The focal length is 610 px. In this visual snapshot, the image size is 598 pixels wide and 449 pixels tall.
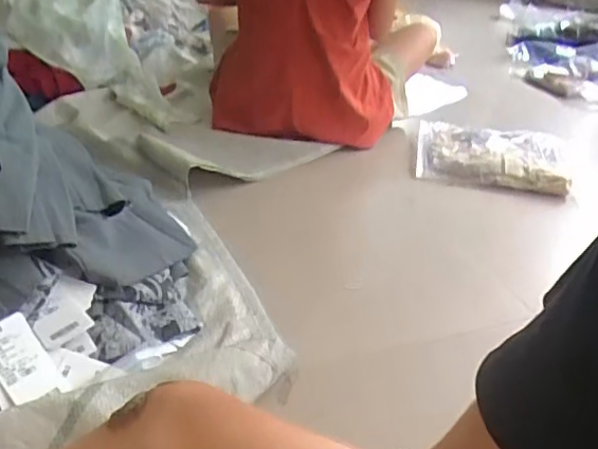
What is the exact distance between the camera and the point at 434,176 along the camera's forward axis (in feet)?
4.817

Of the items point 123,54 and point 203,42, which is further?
point 203,42

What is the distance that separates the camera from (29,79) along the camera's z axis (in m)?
1.372

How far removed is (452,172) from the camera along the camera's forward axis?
1.487 m

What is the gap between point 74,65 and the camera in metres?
1.430

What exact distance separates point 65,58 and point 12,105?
0.620 m

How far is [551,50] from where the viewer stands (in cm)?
252.6

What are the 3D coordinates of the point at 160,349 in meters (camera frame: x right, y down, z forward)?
(-0.191, 0.172, 0.831)

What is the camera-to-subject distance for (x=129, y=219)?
0.958 m

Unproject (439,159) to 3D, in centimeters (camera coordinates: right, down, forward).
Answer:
(34.5, -16.0, 150.5)

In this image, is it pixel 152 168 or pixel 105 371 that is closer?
pixel 105 371

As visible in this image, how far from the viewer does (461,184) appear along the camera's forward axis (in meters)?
1.455

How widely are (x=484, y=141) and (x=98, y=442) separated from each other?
4.390 feet

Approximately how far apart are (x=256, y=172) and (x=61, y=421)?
0.765m

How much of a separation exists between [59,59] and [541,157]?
1.182m

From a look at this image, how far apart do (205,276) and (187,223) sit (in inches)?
6.25

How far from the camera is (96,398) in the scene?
0.680 metres

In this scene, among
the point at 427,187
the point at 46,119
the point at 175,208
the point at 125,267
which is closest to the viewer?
the point at 125,267

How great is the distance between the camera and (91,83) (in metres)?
1.476

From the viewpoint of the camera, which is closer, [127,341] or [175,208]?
[127,341]

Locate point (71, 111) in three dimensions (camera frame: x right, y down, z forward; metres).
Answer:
(-0.494, -0.245, 1.309)

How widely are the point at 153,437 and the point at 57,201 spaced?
1.596ft

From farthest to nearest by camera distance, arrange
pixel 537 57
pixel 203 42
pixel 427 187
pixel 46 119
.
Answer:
pixel 537 57 > pixel 203 42 > pixel 427 187 > pixel 46 119
